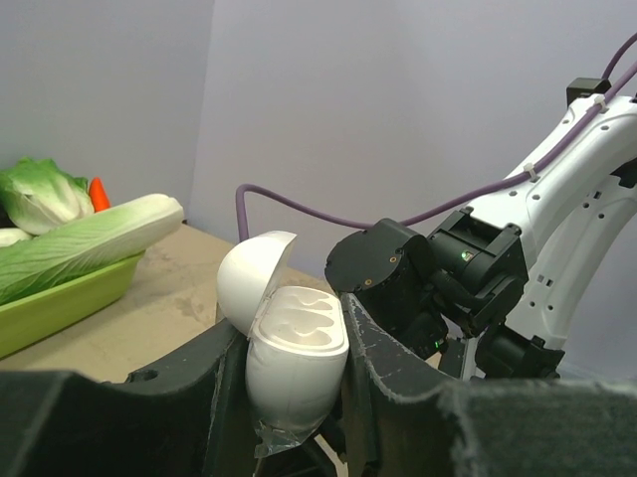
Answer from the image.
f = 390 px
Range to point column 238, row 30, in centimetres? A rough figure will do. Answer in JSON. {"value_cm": 85}
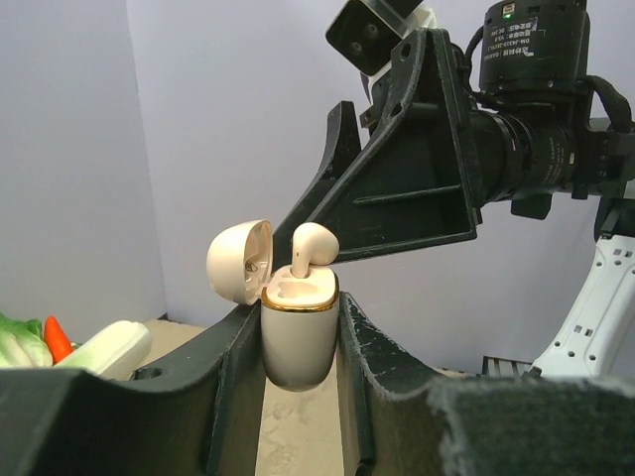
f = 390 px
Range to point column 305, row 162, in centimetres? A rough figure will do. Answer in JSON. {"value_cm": 74}
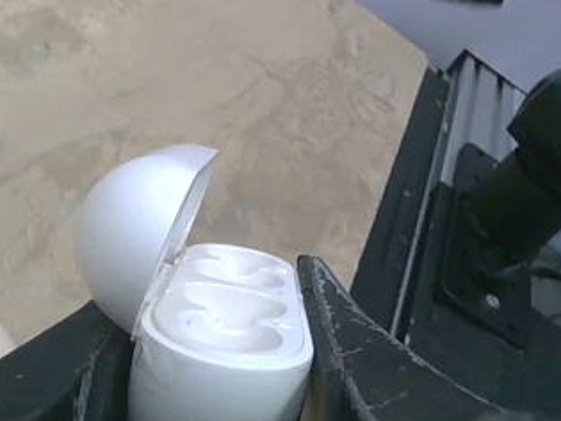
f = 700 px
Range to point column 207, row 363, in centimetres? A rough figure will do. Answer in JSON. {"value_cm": 9}
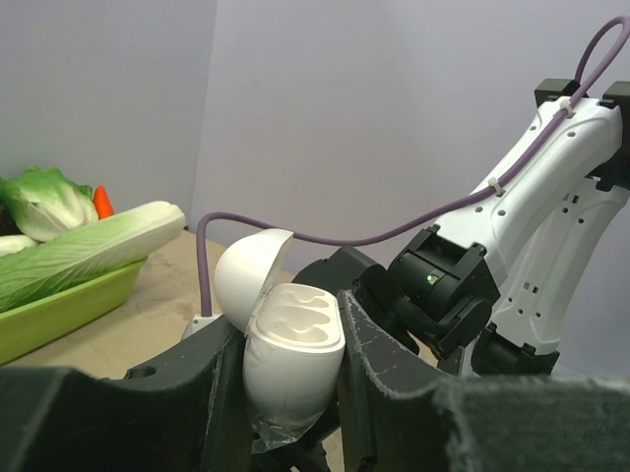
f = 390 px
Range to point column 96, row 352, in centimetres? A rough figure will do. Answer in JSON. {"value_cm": 48}
